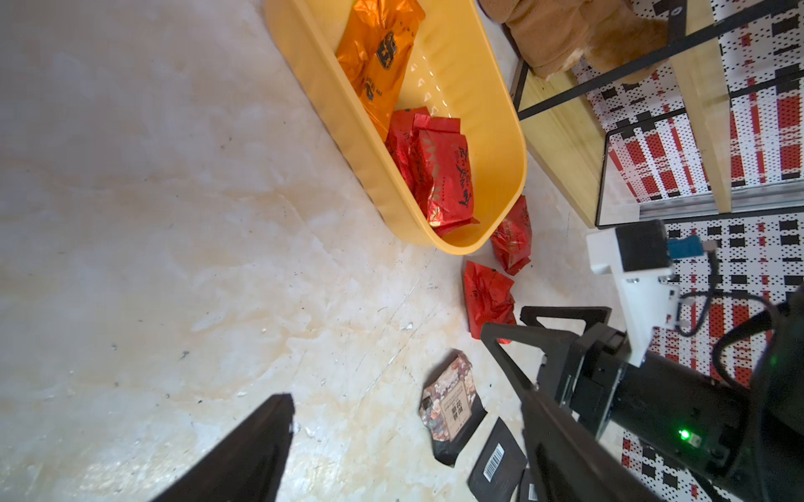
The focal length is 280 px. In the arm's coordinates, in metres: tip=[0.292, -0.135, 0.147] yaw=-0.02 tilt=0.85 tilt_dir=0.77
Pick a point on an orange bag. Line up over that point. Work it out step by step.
Orange bag: at (375, 46)
Spot straight below the gripper: (287, 338)
Gap right in the image ≈ 0.057 m
Gap up in the image ≈ 0.224 m
Image right, in the arm's axes = (cos(yaw), sin(yaw)) = (cos(-0.02), sin(-0.02)) = (1.000, -0.020)
Image up, in the arm's axes = (-sin(yaw), cos(yaw)) = (0.020, 1.000)
Move = gap right × image right + gap up × image up = 0.057 × (1.000, -0.020) + 0.224 × (0.020, 1.000) = (0.061, 0.223) m
Goal = tip + move = (0.292, -0.135) + (0.061, 0.223) = (0.353, 0.088) m
Length of the move = √(0.061² + 0.223²) = 0.231 m
Lined up before moving (within 0.02 m)? 0.231 ≥ 0.02, so no
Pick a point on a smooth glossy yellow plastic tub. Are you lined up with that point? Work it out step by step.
Smooth glossy yellow plastic tub: at (453, 79)
Spot straight below the gripper: (287, 338)
Gap right in the image ≈ 0.144 m
Gap up in the image ≈ 0.228 m
Image right, in the arm's axes = (cos(yaw), sin(yaw)) = (cos(-0.02), sin(-0.02)) = (1.000, -0.020)
Image up, in the arm's axes = (-sin(yaw), cos(yaw)) = (0.020, 1.000)
Move = gap right × image right + gap up × image up = 0.144 × (1.000, -0.020) + 0.228 × (0.020, 1.000) = (0.149, 0.225) m
Goal = tip + move = (0.292, -0.135) + (0.149, 0.225) = (0.441, 0.090) m
Length of the move = √(0.149² + 0.225²) = 0.270 m
Lined up (within 0.02 m)? 0.270 ≥ 0.02, so no
